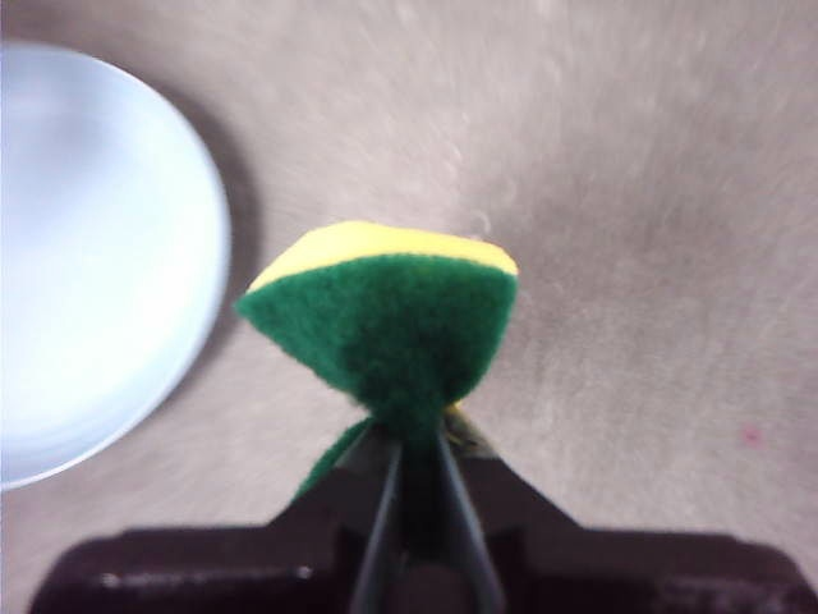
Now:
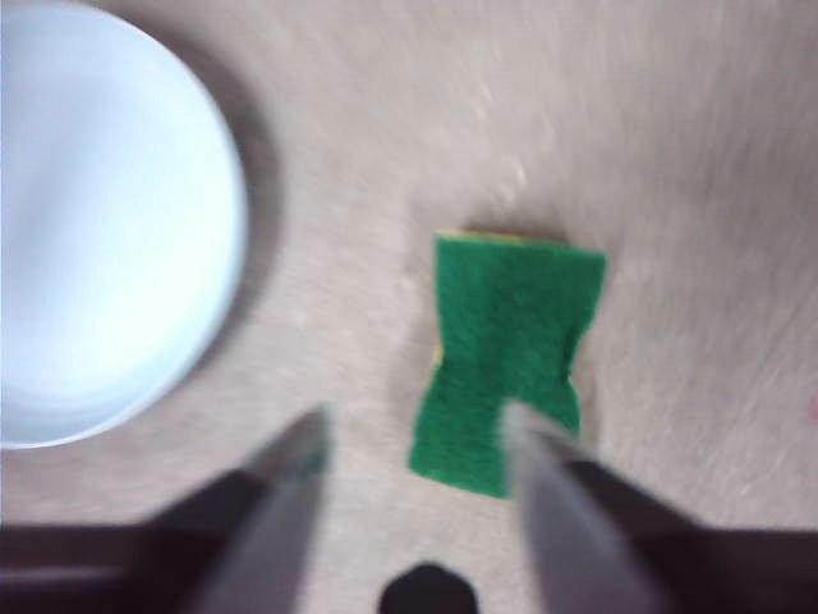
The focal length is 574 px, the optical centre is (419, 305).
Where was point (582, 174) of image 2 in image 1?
[539, 226]
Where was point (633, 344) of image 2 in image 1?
[589, 378]
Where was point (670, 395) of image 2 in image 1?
[623, 426]
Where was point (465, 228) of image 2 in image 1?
hidden
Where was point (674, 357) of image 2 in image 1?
[625, 390]
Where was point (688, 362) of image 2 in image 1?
[637, 395]
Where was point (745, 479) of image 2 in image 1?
[693, 503]
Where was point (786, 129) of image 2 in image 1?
[710, 194]
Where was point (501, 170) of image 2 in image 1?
[468, 220]
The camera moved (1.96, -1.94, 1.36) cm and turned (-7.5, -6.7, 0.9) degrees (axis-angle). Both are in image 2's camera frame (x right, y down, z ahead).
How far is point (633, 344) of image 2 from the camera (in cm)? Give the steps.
Match in image 1: (589, 378)
Lens distortion: small
Corrected for the turn = (589, 378) rotated by (7.5, 6.7, -0.9) degrees = (664, 301)
Parallax in y = 301 - 344 = -43 px
Pixels from centre = 301 - 305 = -4 px
Depth = (focal length * move down - pixels from centre * move ahead) / parallax = (574 * (-1.94) - (-4) * 1.36) / (-43) = (-1113.56 - (-5.44)) / (-43) = -1108.12 / (-43) = 25.8 cm
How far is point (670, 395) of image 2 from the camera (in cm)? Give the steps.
Match in image 1: (623, 426)
Lens distortion: small
Corrected for the turn = (623, 426) rotated by (7.5, 6.7, -0.9) degrees = (699, 349)
Parallax in y = 349 - 395 = -46 px
Pixels from centre = 349 - 305 = 44 px
Depth = (focal length * move down - pixels from centre * move ahead) / parallax = (574 * (-1.94) - 44 * 1.36) / (-46) = (-1113.56 - 59.84) / (-46) = -1173.4 / (-46) = 25.5 cm
